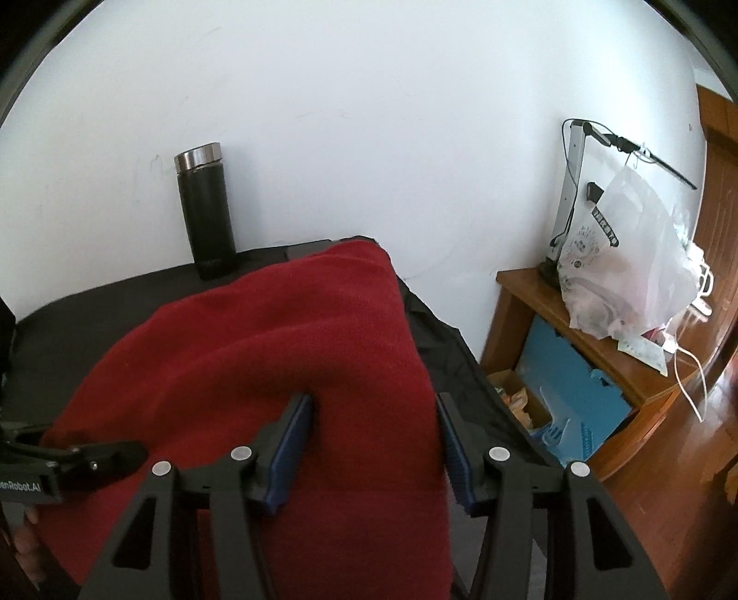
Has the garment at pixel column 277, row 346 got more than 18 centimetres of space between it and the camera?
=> No
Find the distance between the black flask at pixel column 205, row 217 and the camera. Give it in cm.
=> 32.1
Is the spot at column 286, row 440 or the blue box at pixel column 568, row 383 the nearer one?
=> spot at column 286, row 440
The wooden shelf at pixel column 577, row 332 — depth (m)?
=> 0.452
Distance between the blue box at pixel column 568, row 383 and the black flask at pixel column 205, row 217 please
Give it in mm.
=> 848
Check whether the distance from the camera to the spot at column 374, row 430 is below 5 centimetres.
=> No
